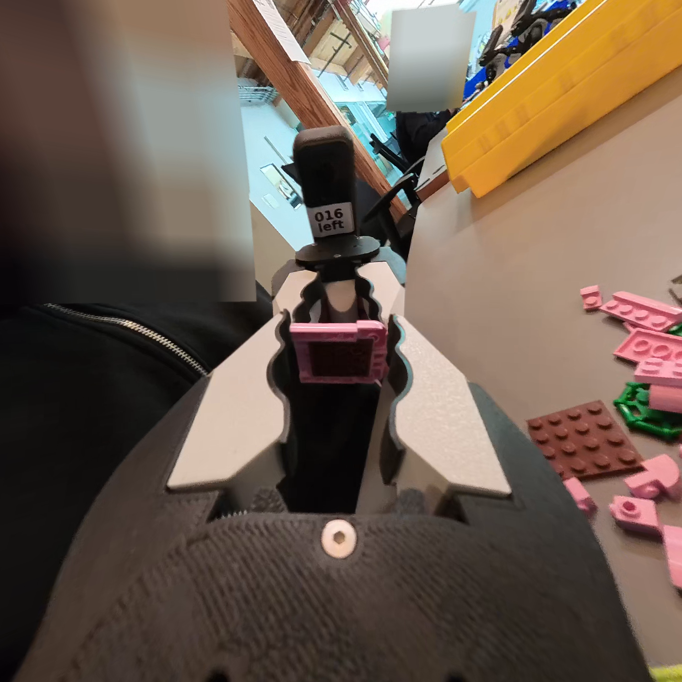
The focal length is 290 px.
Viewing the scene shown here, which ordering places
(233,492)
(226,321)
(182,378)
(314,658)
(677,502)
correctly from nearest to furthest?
(314,658), (233,492), (677,502), (182,378), (226,321)

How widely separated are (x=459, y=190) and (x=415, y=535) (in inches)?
19.45

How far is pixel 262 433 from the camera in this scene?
0.073m

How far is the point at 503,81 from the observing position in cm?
48.4

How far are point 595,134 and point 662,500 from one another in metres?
0.415

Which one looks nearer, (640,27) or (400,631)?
(400,631)

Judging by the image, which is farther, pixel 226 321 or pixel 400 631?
pixel 226 321

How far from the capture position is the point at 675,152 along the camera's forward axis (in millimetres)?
217

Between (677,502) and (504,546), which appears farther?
(677,502)

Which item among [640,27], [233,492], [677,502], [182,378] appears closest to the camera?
[233,492]

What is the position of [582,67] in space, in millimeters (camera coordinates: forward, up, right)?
(319, 305, 269)

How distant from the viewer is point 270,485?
71 millimetres

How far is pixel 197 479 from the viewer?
63mm

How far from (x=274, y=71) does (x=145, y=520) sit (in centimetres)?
215.2

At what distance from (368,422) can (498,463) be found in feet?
0.597

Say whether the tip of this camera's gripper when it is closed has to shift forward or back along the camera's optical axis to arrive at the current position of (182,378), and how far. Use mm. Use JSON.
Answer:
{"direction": "forward", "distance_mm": 59}

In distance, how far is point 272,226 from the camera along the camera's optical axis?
3.970m

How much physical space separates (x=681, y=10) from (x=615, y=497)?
47.9 cm

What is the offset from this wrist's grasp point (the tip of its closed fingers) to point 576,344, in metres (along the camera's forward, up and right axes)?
(0.008, -0.016, 0.133)

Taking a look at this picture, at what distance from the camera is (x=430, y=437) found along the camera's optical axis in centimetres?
7.2

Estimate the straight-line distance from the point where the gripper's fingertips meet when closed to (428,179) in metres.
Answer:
0.728

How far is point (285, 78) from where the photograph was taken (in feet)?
5.137

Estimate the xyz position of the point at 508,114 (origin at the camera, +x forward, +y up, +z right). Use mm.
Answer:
(361, 285, 211)

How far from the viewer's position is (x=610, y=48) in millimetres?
305

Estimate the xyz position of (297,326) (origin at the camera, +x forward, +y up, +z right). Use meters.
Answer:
(0.135, 0.007, -0.021)

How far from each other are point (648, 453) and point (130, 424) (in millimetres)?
254

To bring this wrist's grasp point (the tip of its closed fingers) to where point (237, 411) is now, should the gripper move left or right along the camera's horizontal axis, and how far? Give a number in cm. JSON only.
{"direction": "left", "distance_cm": 2.9}
